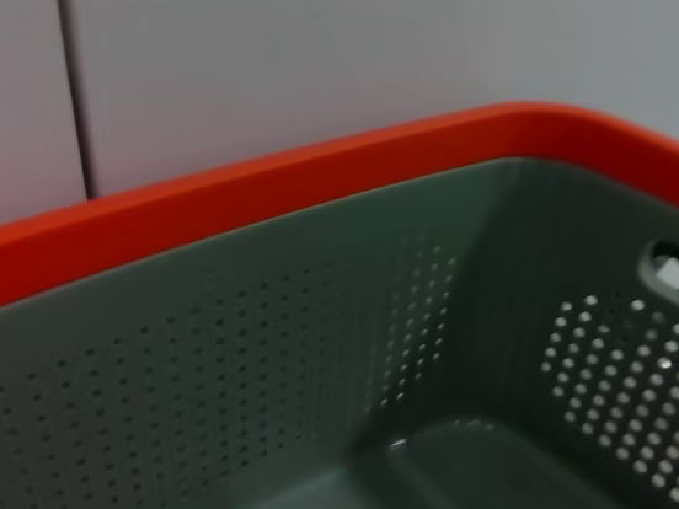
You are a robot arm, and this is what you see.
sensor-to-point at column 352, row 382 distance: 36.1 centimeters.
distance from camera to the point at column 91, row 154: 25.4 centimeters.
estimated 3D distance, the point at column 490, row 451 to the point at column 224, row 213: 22.3 centimeters.
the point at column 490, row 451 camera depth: 40.4 centimeters.
